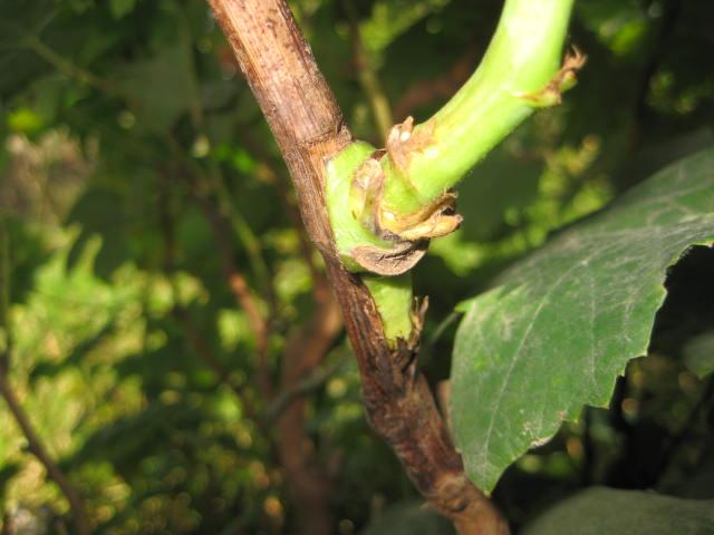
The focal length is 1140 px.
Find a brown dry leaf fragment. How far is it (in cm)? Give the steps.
Position in the image: (423, 220)
Endpoints: (380, 227), (460, 215)
Size in the image = sqrt((460 - 380)^2 + (227 - 215)^2) = 81 px
Actual size: about 1.0 cm
Distance from the camera = focal length * actual size / size in the image = 1140 * 1.0 / 81 = 14.1 cm
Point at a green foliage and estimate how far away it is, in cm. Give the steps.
Position in the image: (572, 318)
Endpoints: (462, 451), (713, 154)
Size in the image = sqrt((713 - 462)^2 + (451 - 154)^2) = 389 px
Actual size: about 6.0 cm
Distance from the camera = focal length * actual size / size in the image = 1140 * 6.0 / 389 = 17.6 cm
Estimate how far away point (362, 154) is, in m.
0.147
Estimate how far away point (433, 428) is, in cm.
17.2
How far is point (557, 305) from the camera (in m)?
0.178
